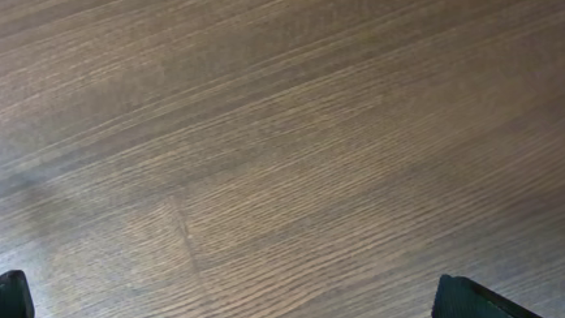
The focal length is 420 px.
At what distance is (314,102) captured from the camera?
1.037ft

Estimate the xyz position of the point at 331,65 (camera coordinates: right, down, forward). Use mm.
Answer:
(36, -71, 324)

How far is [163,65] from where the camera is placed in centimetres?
32.0

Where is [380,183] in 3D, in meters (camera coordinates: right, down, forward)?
(0.068, 0.016, 0.304)

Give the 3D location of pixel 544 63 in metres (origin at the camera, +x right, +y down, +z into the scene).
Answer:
(0.195, -0.072, 0.330)

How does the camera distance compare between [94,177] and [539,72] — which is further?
[539,72]

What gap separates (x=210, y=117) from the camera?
311 mm

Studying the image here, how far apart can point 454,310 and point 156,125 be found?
257 mm

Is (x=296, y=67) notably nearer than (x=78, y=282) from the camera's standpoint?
No

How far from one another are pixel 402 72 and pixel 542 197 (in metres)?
0.127

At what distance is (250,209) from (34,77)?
201mm

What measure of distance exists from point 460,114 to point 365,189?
0.091 metres

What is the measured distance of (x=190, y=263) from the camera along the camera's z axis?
285 millimetres

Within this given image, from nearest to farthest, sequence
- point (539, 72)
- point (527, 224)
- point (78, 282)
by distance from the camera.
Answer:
point (78, 282)
point (527, 224)
point (539, 72)

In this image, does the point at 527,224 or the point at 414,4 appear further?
the point at 414,4

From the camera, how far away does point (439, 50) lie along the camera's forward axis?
330 millimetres

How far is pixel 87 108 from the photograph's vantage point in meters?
0.309

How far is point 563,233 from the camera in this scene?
30.0 centimetres

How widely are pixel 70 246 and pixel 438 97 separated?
285 millimetres

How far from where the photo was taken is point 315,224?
0.968 ft

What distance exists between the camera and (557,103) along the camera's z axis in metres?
0.322

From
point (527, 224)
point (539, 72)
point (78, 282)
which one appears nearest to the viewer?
point (78, 282)

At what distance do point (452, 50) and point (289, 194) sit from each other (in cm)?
16.7
